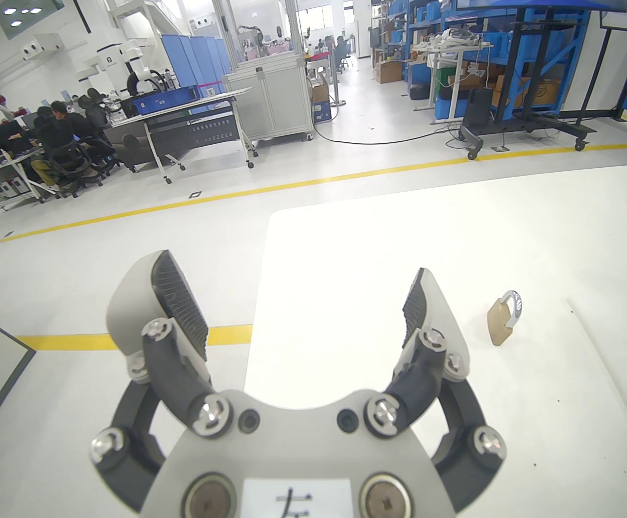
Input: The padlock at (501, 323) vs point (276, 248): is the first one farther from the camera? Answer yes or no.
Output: No
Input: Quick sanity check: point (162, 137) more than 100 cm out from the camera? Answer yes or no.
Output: Yes
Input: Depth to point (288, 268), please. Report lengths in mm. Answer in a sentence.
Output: The estimated depth of point (288, 268) from the camera is 400 mm.
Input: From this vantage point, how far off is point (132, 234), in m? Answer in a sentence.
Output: Point (132, 234) lies at roughly 1.986 m from the camera.
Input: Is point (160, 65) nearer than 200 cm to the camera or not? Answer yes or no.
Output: No
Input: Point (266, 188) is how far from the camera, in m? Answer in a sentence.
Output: The estimated depth of point (266, 188) from the camera is 2.193 m.
